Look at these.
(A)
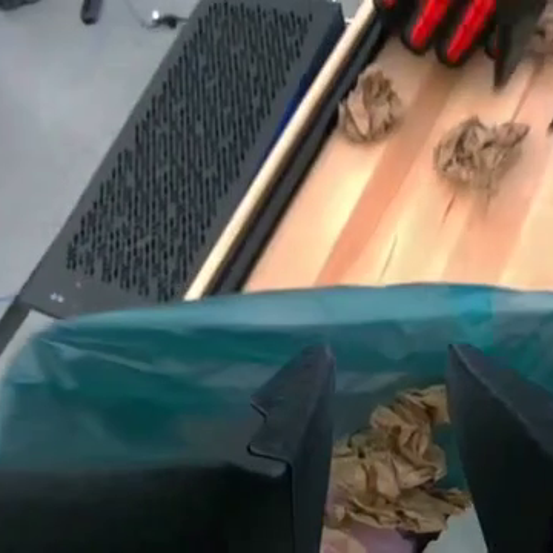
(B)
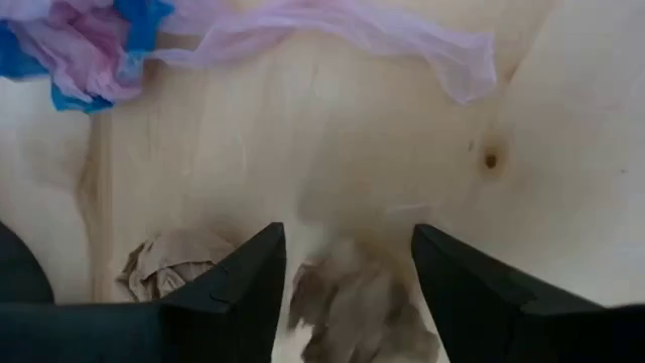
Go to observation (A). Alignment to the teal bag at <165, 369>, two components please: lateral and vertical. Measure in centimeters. 7.4 cm left and 3.0 cm down to line up with the teal bag at <165, 369>.
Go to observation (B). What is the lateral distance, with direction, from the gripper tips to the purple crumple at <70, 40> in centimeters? I'd say 9.3 cm left.
